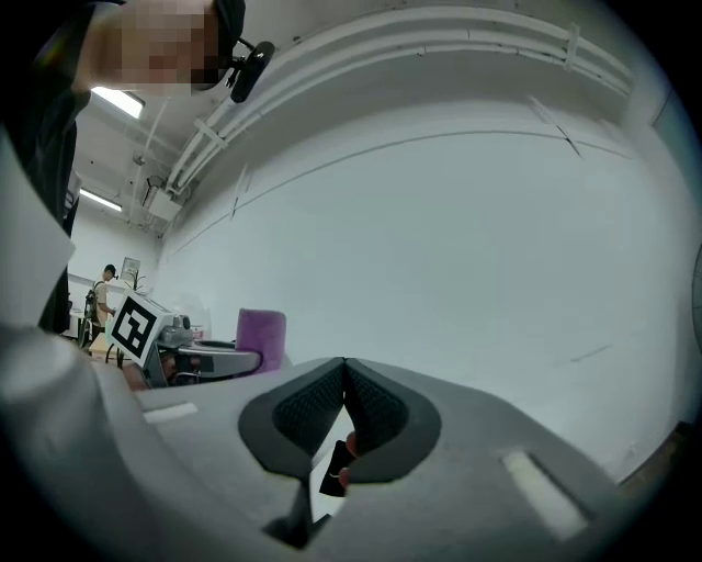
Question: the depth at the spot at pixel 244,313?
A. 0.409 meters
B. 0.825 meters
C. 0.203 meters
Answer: C

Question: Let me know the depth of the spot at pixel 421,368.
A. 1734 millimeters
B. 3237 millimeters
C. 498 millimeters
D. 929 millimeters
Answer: C

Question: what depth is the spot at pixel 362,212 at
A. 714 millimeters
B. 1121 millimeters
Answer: A

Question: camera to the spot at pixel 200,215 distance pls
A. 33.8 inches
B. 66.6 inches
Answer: B

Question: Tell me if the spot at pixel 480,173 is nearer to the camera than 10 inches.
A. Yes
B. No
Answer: B

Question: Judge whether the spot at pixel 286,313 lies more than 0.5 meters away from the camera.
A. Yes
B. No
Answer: A

